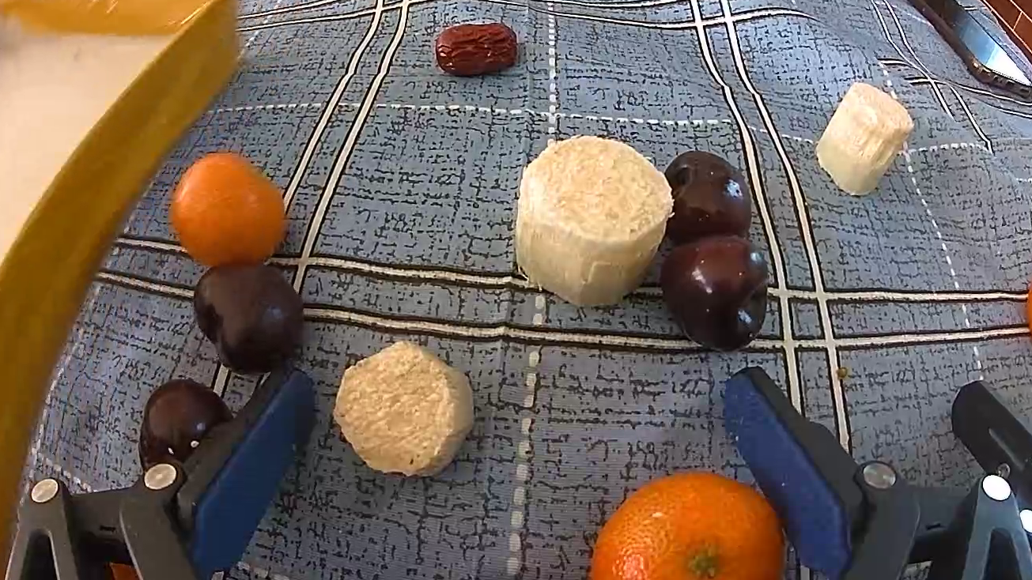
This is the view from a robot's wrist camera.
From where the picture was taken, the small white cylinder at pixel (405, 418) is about 9.4 centimeters away.
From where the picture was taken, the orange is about 6.6 centimeters away.
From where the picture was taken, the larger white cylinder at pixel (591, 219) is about 10.7 centimeters away.
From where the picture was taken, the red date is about 17.2 centimeters away.
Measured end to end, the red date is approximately 3.2 centimeters.
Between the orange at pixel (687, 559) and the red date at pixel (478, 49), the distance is 16.9 centimeters.
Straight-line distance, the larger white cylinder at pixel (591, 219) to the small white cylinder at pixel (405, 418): 5.9 centimeters.
